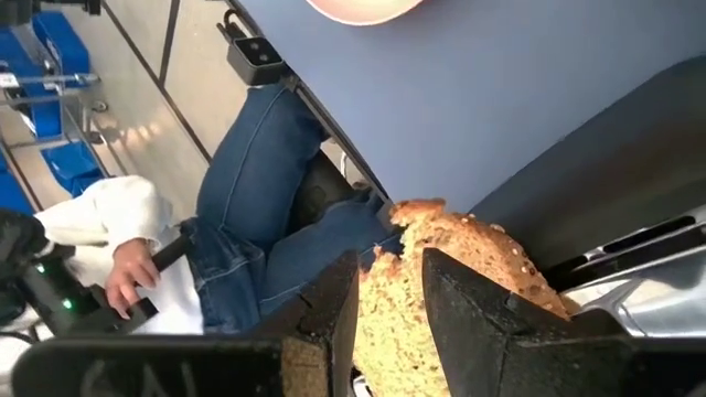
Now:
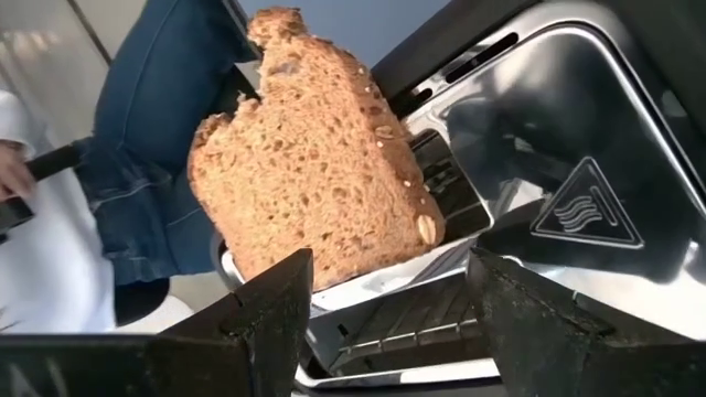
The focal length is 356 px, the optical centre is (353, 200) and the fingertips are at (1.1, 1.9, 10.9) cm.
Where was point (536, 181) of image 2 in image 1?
out of view
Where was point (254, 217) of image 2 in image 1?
[396, 363]
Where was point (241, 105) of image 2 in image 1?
[379, 259]
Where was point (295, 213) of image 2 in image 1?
[444, 368]
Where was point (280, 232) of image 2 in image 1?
[426, 382]
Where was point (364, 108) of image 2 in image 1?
[523, 289]
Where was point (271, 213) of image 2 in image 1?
[416, 364]
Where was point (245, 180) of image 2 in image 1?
[386, 328]
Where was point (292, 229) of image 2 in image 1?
[439, 383]
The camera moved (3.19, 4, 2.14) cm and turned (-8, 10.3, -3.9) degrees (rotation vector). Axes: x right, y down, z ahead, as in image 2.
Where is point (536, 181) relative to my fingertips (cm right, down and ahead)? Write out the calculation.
In image 1: out of view, so can't triangulate
Depth by eye ≈ 9.2 cm
Right of the camera = (x - centre x) · depth / focal length = (536 - 353) · 9.2 / 356 = 4.7 cm
Down from the camera = (y - centre y) · depth / focal length = (181 - 200) · 9.2 / 356 = -0.5 cm
From the fingertips = (right, down, depth) - fingertips = (4.7, -0.5, 9.2) - (1.1, 1.9, 10.9) = (3.6, -2.4, -1.7) cm
Between the fingers? no
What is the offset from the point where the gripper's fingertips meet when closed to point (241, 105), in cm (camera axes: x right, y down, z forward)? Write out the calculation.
In image 1: (379, 259)
Lens distortion: small
Corrected for the turn = (379, 259) rotated by (8, -10.3, 3.9) degrees = (312, 208)
Shift in y = 208 - 105 = 103 px
Pixels from centre = 208 - 200 = 8 px
Depth = (focal length · move down - pixels from centre · move ahead) / shift = (356 · 4 - 8 · 2.14) / 103 = (1424 - 17.12) / 103 = 1406.88 / 103 = 13.7 cm
Right of the camera = (x - centre x) · depth / focal length = (241 - 353) · 13.7 / 356 = -4.3 cm
Down from the camera = (y - centre y) · depth / focal length = (105 - 200) · 13.7 / 356 = -3.7 cm
From the fingertips = (right, down, depth) - fingertips = (-4.3, -3.7, 13.7) - (1.1, 1.9, 10.9) = (-5.4, -5.6, 2.8) cm
Between the fingers? no
